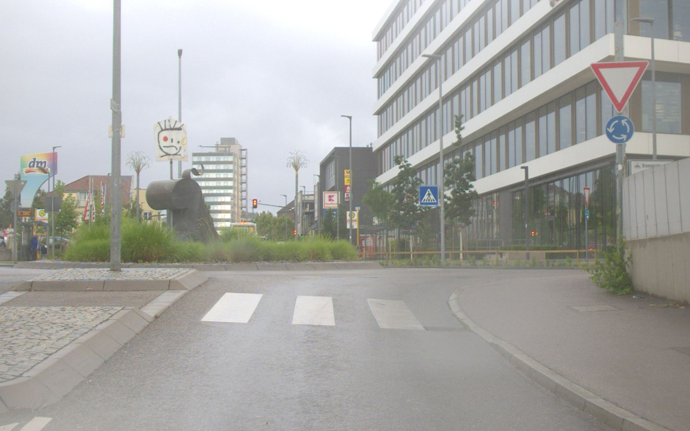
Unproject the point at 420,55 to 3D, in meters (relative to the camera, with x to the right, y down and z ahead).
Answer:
(2.88, -6.10, 52.49)

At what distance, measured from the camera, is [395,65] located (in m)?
52.5

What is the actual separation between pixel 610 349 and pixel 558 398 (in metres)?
2.77

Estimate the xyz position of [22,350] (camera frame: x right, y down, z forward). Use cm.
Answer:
(-228, 95, 966)

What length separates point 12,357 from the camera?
959 cm

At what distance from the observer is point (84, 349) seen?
9.76m

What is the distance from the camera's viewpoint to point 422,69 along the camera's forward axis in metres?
52.4

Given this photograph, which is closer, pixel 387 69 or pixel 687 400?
pixel 687 400

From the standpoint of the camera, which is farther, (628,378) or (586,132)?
(586,132)

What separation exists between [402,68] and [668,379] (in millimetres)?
42608

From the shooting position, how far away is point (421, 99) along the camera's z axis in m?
52.4

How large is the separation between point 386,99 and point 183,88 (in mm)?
43162

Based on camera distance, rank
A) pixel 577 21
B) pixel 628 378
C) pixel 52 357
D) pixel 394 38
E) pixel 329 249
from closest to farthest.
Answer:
1. pixel 52 357
2. pixel 628 378
3. pixel 577 21
4. pixel 329 249
5. pixel 394 38

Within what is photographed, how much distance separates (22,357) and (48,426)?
21.1 inches

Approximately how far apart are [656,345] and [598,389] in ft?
10.6

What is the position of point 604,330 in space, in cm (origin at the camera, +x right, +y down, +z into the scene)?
(282, 124, 1489)

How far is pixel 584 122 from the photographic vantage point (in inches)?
477

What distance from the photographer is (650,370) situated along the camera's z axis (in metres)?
11.6

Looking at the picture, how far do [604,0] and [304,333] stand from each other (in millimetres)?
4847

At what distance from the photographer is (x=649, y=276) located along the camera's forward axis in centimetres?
1873

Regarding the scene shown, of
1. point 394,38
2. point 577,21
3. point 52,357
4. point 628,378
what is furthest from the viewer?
point 394,38

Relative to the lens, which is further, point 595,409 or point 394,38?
point 394,38

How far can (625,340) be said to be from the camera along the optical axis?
45.5 ft
